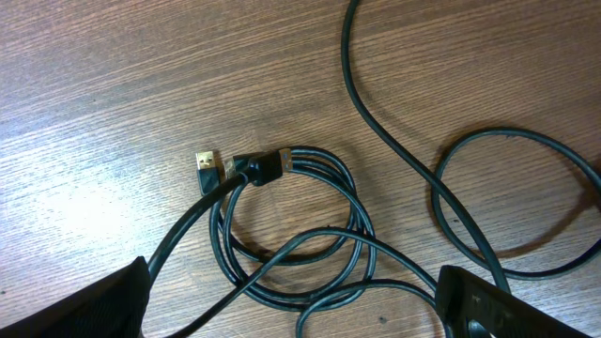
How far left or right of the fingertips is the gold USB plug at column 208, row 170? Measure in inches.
Roughly 2.5 inches left.
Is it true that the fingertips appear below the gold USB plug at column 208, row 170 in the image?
Yes.
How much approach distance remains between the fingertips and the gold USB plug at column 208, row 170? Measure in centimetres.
12.5 centimetres ahead.
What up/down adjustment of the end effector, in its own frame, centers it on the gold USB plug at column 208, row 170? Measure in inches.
Go 0.8 inches down.
